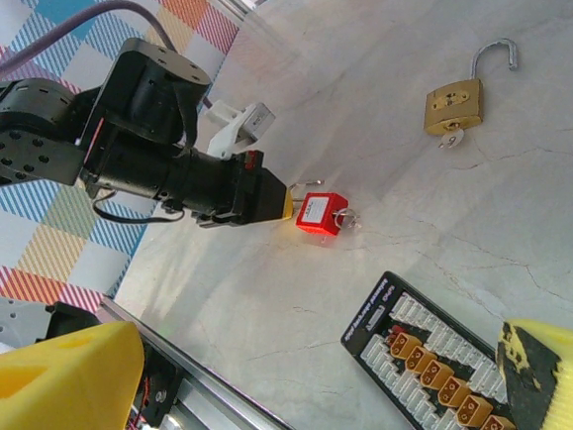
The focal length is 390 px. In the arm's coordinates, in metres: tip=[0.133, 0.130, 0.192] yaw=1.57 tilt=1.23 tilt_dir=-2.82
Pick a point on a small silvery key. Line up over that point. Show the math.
Small silvery key: pixel (347, 219)
Spot straight below the gripper: (552, 418)
Error right in the image ~ -0.124 m
Error up in the image ~ 0.181 m
Image right, in the arm's axes = (cos(yaw), sin(yaw)) = (cos(1.57), sin(1.57)) = (0.001, 1.000)
Image up, in the arm's axes = (-sin(yaw), cos(yaw)) = (-1.000, 0.001)
Move = error right * image right + error up * image up = -0.124 * (0.001, 1.000) + 0.181 * (-1.000, 0.001) = (-0.181, -0.124) m
New position = tip + move = (0.133, 0.130) + (-0.181, -0.124) = (-0.048, 0.006) m
Length of the move = sqrt((-0.181)**2 + (-0.124)**2) = 0.219 m
Lined up before moving (within 0.02 m)? 0.219 >= 0.02, so no
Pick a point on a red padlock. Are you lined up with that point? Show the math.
Red padlock: pixel (322, 213)
Spot straight below the gripper: (552, 418)
Error right in the image ~ -0.138 m
Error up in the image ~ 0.183 m
Image right, in the arm's axes = (cos(yaw), sin(yaw)) = (cos(1.57), sin(1.57)) = (0.001, 1.000)
Image up, in the arm's axes = (-sin(yaw), cos(yaw)) = (-1.000, 0.001)
Move = error right * image right + error up * image up = -0.138 * (0.001, 1.000) + 0.183 * (-1.000, 0.001) = (-0.183, -0.138) m
New position = tip + move = (0.133, 0.130) + (-0.183, -0.138) = (-0.050, -0.008) m
Length of the move = sqrt((-0.183)**2 + (-0.138)**2) = 0.229 m
Lined up (within 0.02 m)? 0.229 >= 0.02, so no
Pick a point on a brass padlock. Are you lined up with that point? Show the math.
Brass padlock: pixel (454, 107)
Spot straight below the gripper: (552, 418)
Error right in the image ~ 0.007 m (measured in the arm's xy plane; from this camera angle, the point appears left of the landing spot)
Error up in the image ~ 0.223 m
Image right, in the arm's axes = (cos(yaw), sin(yaw)) = (cos(1.57), sin(1.57)) = (0.001, 1.000)
Image up, in the arm's axes = (-sin(yaw), cos(yaw)) = (-1.000, 0.001)
Move = error right * image right + error up * image up = 0.007 * (0.001, 1.000) + 0.223 * (-1.000, 0.001) = (-0.223, 0.007) m
New position = tip + move = (0.133, 0.130) + (-0.223, 0.007) = (-0.090, 0.137) m
Length of the move = sqrt((-0.223)**2 + 0.007**2) = 0.223 m
Lined up (within 0.02 m)? 0.223 >= 0.02, so no
